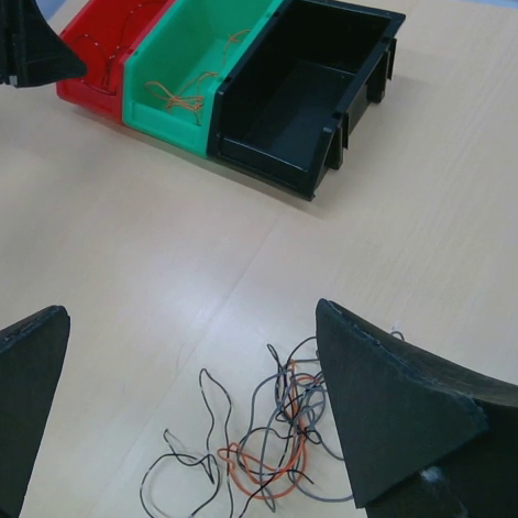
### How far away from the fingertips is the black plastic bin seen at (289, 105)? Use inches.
15.0 inches in a straight line.

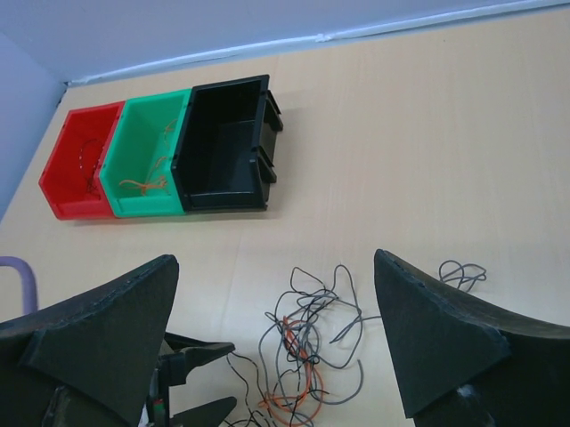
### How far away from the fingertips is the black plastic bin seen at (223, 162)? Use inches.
16.0 inches in a straight line.

